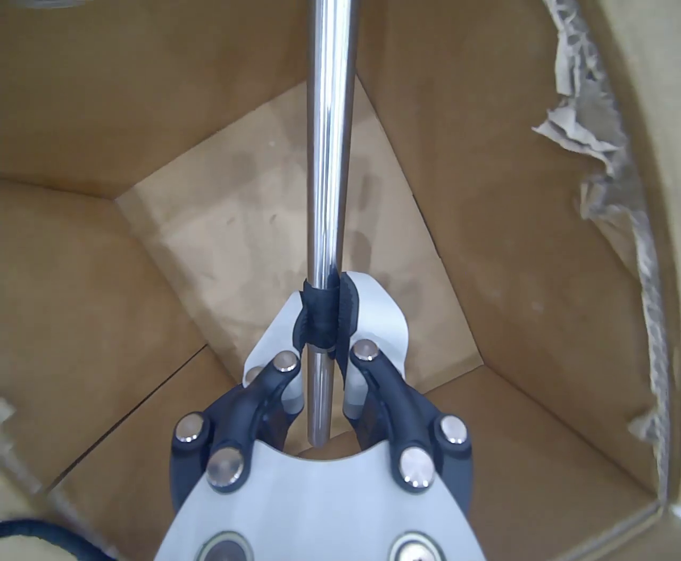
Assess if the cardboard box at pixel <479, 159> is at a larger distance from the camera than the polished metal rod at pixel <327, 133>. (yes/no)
yes
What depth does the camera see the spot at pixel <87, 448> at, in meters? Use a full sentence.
Looking through the camera, the spot at pixel <87, 448> is about 0.11m away.
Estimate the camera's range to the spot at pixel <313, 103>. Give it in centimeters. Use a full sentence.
The spot at pixel <313, 103> is at a depth of 8cm.
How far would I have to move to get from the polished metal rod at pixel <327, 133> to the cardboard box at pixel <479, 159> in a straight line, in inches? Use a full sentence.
The 3D distance between the polished metal rod at pixel <327, 133> and the cardboard box at pixel <479, 159> comes to 3in.
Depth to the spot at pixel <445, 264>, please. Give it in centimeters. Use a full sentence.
The distance between the lens and the spot at pixel <445, 264> is 21cm.
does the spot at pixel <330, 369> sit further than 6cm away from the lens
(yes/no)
yes
